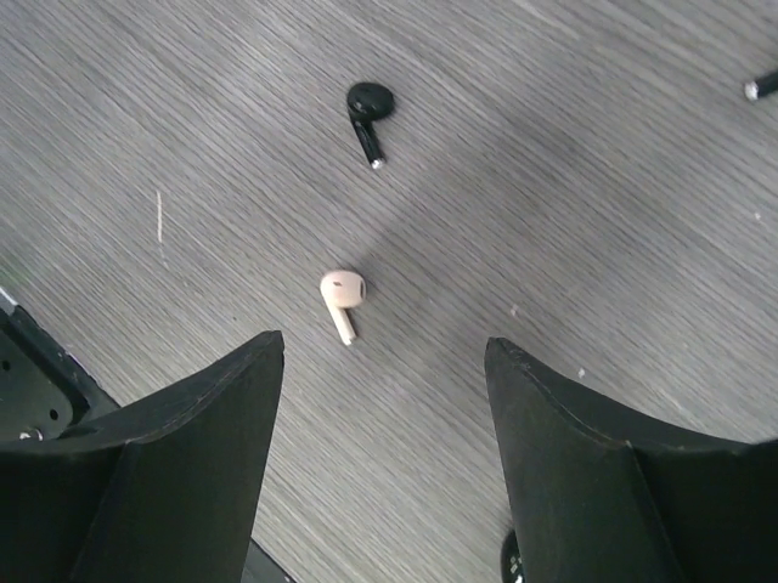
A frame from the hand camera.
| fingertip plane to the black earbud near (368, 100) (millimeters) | 86 |
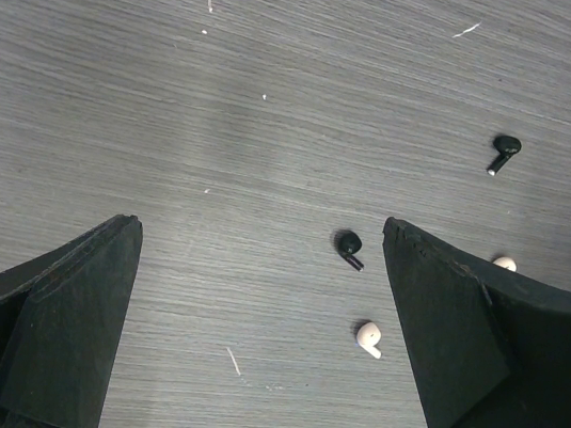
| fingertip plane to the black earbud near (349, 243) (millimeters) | 69 |
